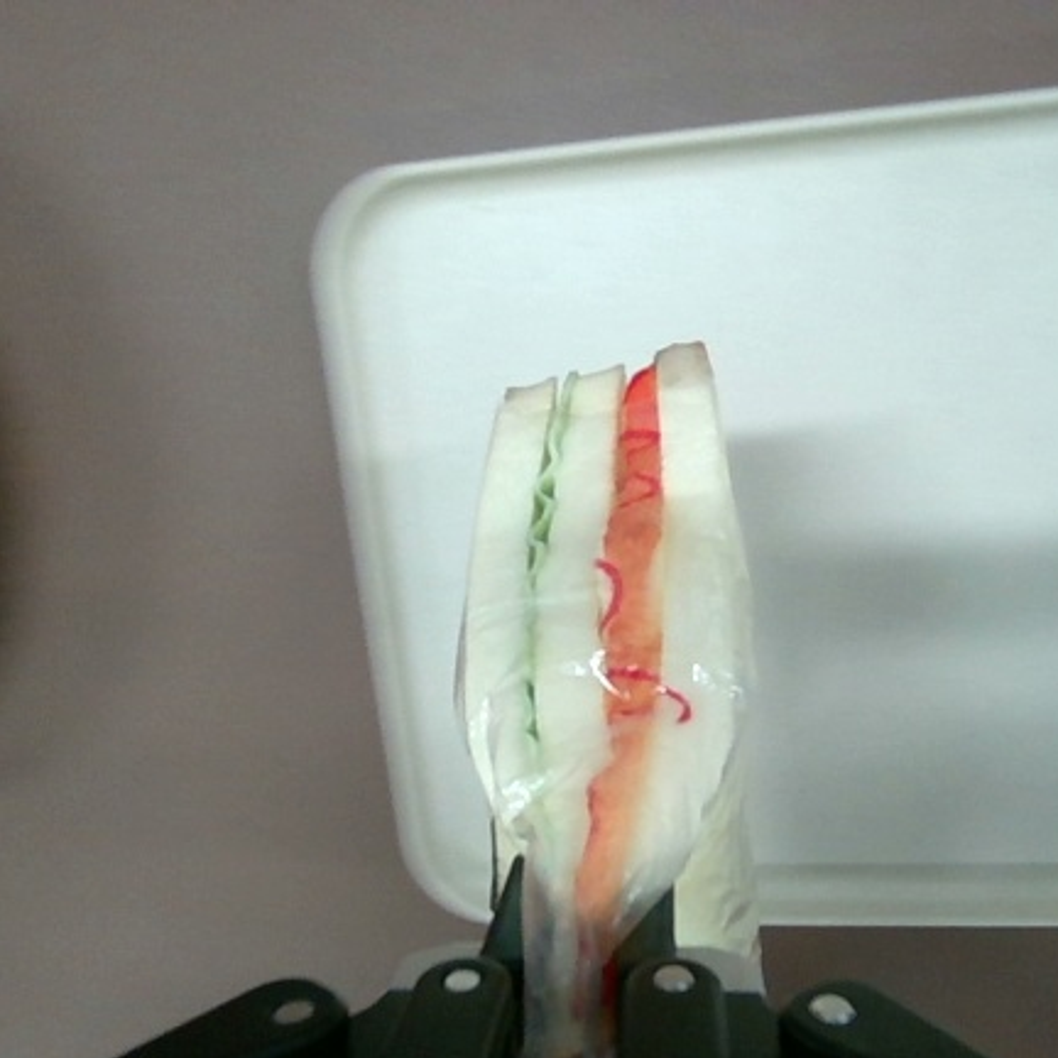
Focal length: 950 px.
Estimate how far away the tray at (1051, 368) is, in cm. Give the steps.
Physical size ≈ 27.0 cm
Edge pixels: (879, 111), (879, 922)
Apparent size = 922 − 111 = 811 px
Distance from the camera = focal length × physical size ÷ apparent size = 950 × 27.0 ÷ 811 = 31.6 cm
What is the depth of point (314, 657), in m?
0.353
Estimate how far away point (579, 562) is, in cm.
17.1
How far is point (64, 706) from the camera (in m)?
0.372
